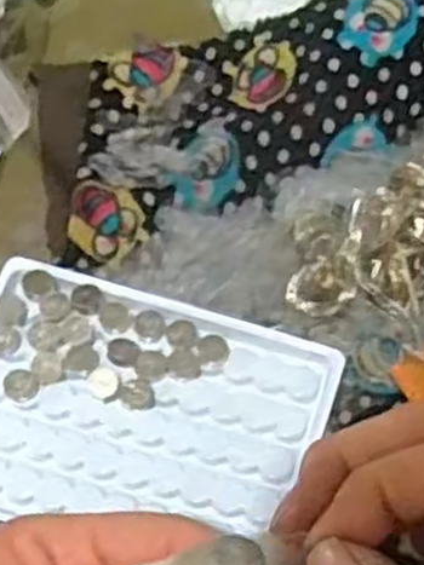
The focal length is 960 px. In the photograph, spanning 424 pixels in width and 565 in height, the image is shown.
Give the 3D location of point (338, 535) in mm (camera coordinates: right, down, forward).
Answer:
(31, 62, 230)

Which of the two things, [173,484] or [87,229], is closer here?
[173,484]

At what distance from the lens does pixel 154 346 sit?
349mm

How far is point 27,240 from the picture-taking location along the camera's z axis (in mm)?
388

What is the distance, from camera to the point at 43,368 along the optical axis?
346 millimetres

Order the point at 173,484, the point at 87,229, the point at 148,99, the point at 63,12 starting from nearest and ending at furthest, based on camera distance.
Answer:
the point at 173,484 → the point at 87,229 → the point at 148,99 → the point at 63,12

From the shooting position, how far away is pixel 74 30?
0.452 metres

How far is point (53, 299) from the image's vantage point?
358 mm

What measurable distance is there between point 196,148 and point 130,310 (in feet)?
0.249

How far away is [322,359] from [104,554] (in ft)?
0.400

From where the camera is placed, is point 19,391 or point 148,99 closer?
point 19,391

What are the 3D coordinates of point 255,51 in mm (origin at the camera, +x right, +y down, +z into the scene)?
(18, -95, 409)

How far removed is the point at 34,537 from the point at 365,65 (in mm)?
225

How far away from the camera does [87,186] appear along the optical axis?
0.380 metres

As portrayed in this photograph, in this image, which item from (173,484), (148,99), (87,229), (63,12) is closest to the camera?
(173,484)

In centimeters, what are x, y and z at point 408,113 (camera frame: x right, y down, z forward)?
(7.9, -6.7, 38.7)

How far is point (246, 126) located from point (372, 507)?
198mm

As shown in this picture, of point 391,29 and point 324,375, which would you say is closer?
point 324,375

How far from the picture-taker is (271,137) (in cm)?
38.1

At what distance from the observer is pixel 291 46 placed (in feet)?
1.316

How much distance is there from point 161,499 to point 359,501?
0.112m

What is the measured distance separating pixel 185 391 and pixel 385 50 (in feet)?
0.514

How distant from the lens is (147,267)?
1.218 feet
